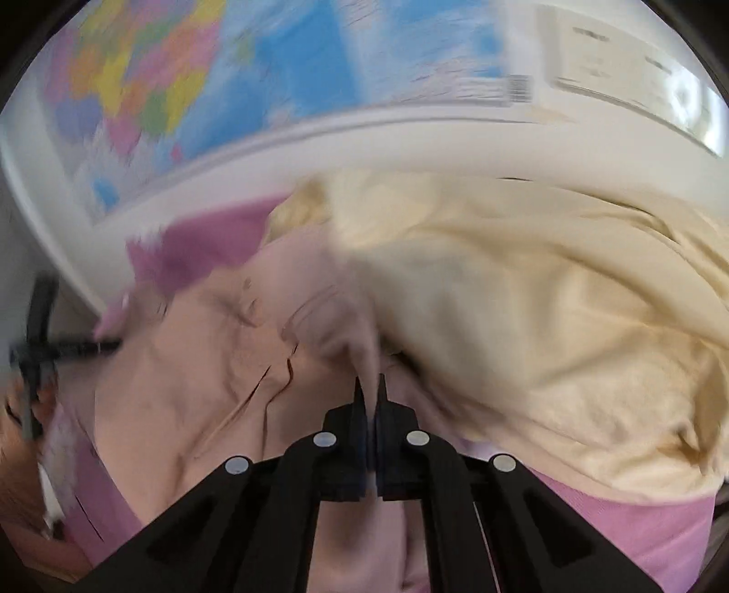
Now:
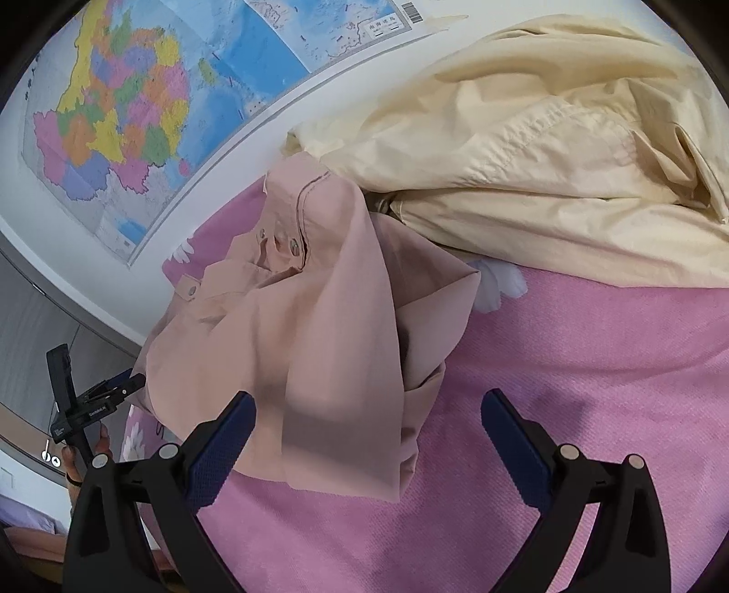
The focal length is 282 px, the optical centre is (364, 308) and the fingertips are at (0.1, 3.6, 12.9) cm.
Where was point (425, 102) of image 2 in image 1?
[517, 259]
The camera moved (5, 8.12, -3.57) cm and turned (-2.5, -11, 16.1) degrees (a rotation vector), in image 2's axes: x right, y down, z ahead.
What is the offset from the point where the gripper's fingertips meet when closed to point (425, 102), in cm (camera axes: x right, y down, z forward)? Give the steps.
Same point in image 1: (517, 259)
Lens distortion: large, but it mostly cancels out here
Corrected for the turn = (517, 259) rotated by (2.5, 11, -16.1) degrees = (572, 184)
Parallax in x = 572 - 425 = 147 px
Pixels from centre = 572 - 364 = 208 px
Depth = (focal length * move right - pixels from centre * move ahead) / parallax = (282 * 5 - 208 * (-3.57)) / 147 = (1410 - (-742.56)) / 147 = 2152.56 / 147 = 14.6 cm
Right of the camera: about 4.0 cm
Down from the camera: about -13.6 cm
From the fingertips = (right, down, depth) - fingertips = (4.0, -13.6, 14.6) - (0.1, 3.6, 12.9) = (3.9, -17.2, 1.7) cm
Between the fingers? no
